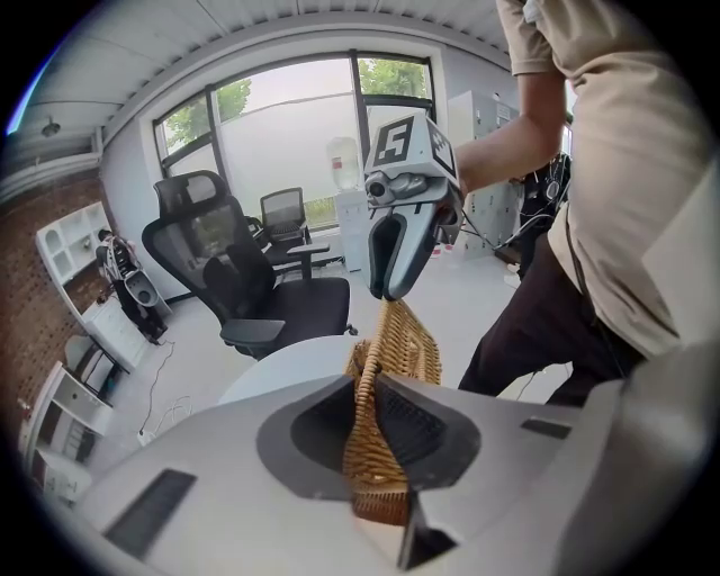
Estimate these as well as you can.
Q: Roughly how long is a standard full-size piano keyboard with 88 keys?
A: It is about 1.2 metres (4 feet) long.
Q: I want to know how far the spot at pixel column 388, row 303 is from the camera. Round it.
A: roughly 7 inches
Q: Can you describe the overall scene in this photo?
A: A fisheye view shows a bright room with large windows, office chairs, and white shelves and cabinets along the sides. A person in a beige shirt stands at the right, holding a gripper device with a black-and-white square marker on it. In the foreground, another gripper's jaws are around a woven, tan-brown item.
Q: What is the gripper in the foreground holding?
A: A woven wicker item, like a basket
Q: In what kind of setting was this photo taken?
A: An indoor office or workshop-like room
